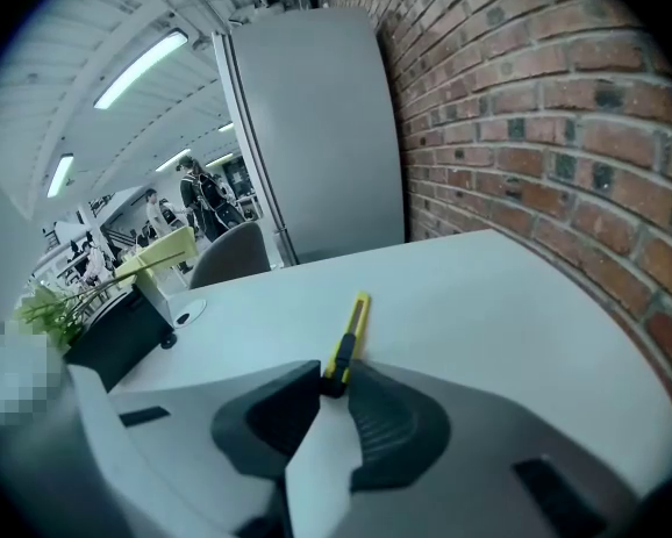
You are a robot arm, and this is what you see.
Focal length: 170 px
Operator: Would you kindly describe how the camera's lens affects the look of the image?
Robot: The image has a wide, fisheye-like distortion that makes straight edges look curved, with dark corners.
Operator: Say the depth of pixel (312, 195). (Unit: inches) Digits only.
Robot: 24.6
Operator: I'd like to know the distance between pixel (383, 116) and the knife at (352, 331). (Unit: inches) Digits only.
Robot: 27.8
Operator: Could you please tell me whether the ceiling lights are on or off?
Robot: They are on.
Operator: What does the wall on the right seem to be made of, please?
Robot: The wall seems to be made of reddish-brown bricks with mortar between them.
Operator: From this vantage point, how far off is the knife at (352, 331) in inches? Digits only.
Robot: 5.3
